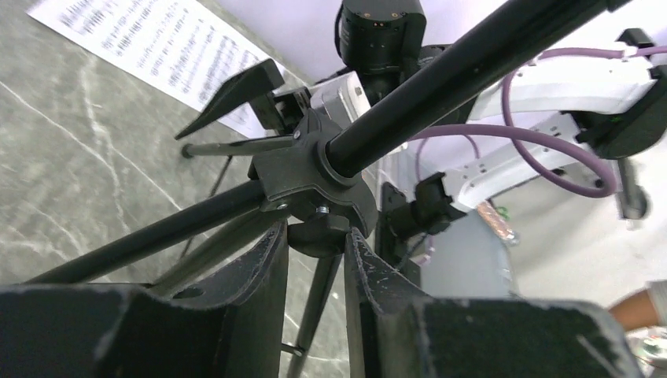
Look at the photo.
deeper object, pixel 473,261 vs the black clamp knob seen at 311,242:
pixel 473,261
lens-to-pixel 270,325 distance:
3.6 in
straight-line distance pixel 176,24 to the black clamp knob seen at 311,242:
20.8 in
